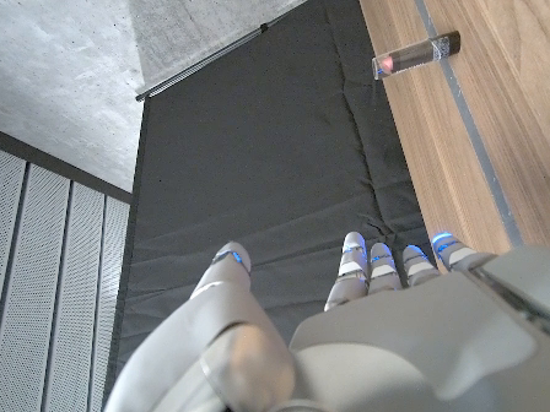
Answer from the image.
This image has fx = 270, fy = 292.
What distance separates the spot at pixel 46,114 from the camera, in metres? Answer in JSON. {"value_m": 1.318}
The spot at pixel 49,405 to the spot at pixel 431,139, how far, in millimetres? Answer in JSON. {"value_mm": 1727}
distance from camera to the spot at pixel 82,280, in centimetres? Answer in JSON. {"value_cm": 154.1}
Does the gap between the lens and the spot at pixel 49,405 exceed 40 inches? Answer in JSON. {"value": true}
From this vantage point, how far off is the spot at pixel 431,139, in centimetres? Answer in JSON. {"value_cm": 34.6}
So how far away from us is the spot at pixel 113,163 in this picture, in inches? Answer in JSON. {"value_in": 65.2}
